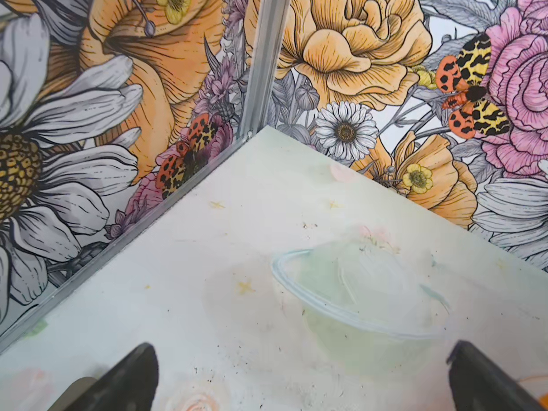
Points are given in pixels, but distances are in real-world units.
From the spot at pixel (255, 263), how far is the spot at pixel (310, 386)? 6.1 in
Estimate the distance between the camera and the spot at pixel (244, 396). 12.4 in
Is the spot at pixel (405, 41) out past 9 in from the camera? True or false? True
In this picture, how far from the camera is the spot at pixel (255, 263)? 16.4 in
quick q: the spot at pixel (472, 284) under 10 in from the cam? True or false? False
So which is further, the spot at pixel (248, 203) or the spot at pixel (279, 290)? The spot at pixel (248, 203)
